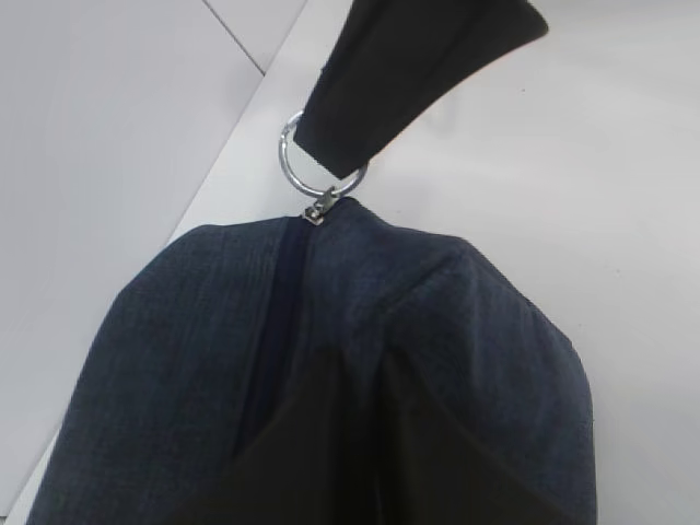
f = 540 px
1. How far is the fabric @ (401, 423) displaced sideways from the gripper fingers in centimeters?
0.6 centimeters to the right.
